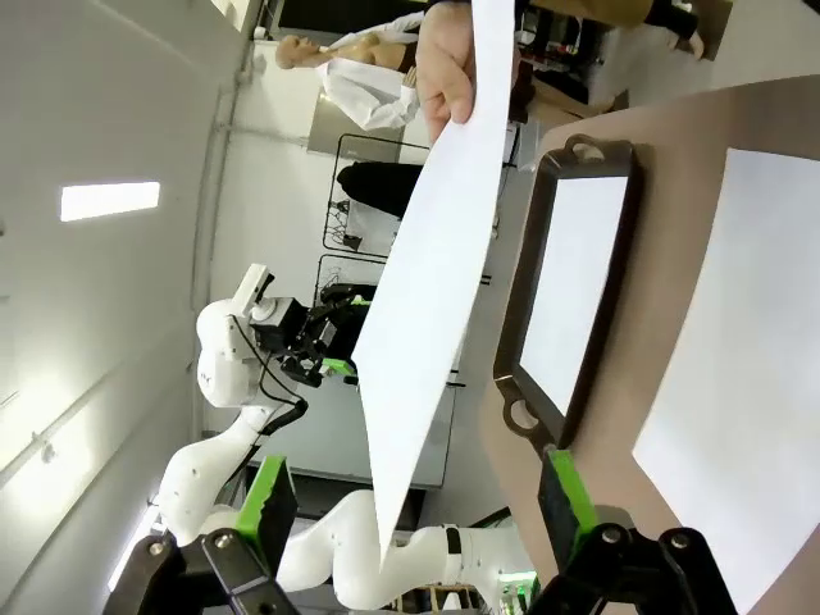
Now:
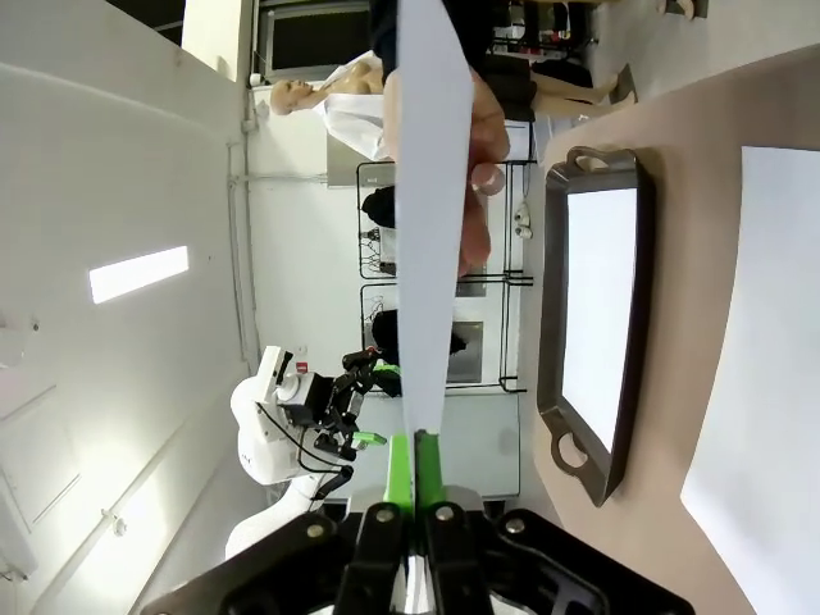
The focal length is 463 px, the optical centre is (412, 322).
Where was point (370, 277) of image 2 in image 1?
[332, 247]
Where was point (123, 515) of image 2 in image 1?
[53, 442]
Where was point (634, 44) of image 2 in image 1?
[637, 71]
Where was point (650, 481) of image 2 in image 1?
[601, 440]
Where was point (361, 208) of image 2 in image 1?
[336, 178]
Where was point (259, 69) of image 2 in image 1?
[265, 24]
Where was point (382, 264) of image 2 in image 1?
[346, 237]
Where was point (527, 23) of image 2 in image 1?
[538, 31]
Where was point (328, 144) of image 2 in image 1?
[317, 109]
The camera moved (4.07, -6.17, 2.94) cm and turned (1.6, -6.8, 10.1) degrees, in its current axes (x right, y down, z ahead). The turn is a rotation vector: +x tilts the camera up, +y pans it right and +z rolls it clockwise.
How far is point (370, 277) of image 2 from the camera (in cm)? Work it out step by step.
In image 1: (332, 247)
Lens distortion: small
Without the rotation = (332, 247) rotated by (-1.6, 6.8, -10.1) degrees = (377, 271)
Disparity in x = 377 − 370 = 7 px, too small to triangulate
Depth ≈ 438.8 cm
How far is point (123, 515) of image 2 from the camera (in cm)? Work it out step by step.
In image 1: (53, 442)
Lens distortion: too large to triangulate
Depth ≈ 197.8 cm
